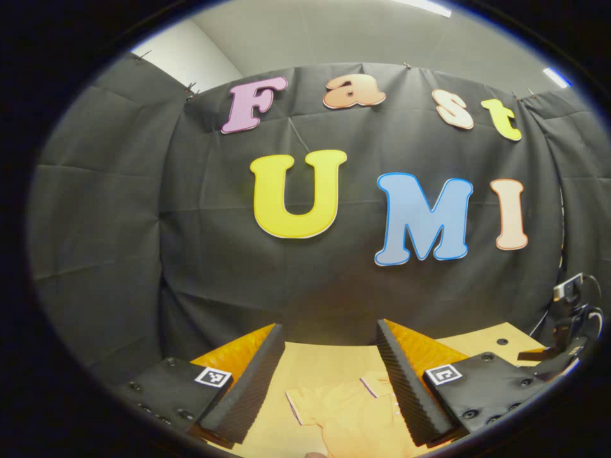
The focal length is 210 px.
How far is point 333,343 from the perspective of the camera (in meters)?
0.633

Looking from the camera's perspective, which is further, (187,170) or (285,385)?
(187,170)

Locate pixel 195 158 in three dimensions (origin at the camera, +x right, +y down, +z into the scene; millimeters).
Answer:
(-493, -351, 752)

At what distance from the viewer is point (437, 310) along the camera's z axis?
0.564 m

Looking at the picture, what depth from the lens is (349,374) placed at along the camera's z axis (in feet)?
1.491

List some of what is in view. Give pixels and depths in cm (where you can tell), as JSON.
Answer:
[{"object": "shirt", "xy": [341, 413]}, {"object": "table", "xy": [316, 369], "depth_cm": 49.7}]

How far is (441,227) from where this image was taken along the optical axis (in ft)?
1.851

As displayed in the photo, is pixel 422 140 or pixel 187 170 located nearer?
pixel 422 140

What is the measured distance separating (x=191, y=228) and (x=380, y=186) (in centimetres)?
73.0

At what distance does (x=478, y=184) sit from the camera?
0.519 m

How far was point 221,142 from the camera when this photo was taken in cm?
73.1

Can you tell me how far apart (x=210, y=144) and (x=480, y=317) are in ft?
4.607

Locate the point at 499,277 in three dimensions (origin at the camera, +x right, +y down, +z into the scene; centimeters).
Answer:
(75.4, 21.7, 50.4)

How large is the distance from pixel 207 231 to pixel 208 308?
1.171 feet

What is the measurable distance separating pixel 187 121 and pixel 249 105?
0.374 metres

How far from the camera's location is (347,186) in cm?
63.7

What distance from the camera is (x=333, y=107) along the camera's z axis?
0.649 m

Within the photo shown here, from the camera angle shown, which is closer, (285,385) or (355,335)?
(285,385)
